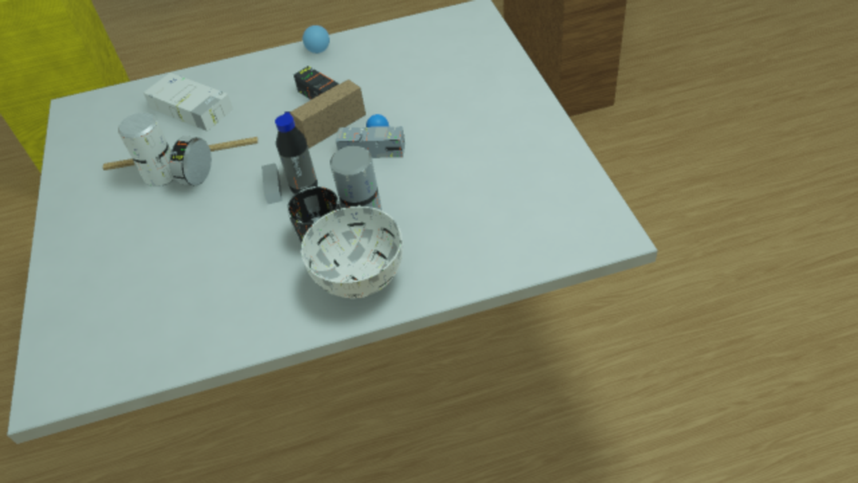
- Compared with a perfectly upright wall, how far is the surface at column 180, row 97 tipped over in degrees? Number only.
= 90
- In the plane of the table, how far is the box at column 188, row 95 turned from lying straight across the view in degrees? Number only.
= 33
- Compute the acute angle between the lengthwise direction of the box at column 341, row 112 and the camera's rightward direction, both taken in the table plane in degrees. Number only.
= 40
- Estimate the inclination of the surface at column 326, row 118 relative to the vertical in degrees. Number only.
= 0
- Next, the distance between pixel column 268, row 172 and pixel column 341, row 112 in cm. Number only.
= 18.2
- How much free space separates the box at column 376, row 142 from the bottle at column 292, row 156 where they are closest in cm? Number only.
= 6.0
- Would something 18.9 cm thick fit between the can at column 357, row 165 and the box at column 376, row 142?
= No
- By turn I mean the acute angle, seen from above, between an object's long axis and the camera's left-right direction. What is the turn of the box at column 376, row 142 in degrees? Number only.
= 4
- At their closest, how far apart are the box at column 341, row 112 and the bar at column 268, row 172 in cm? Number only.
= 7.6
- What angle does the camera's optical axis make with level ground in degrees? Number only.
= 48
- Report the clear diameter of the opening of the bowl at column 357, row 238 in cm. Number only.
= 14.5
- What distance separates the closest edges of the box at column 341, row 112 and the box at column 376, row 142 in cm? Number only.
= 3.7
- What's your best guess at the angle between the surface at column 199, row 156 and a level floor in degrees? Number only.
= 90
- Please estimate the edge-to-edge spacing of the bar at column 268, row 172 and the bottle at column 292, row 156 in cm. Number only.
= 1.6
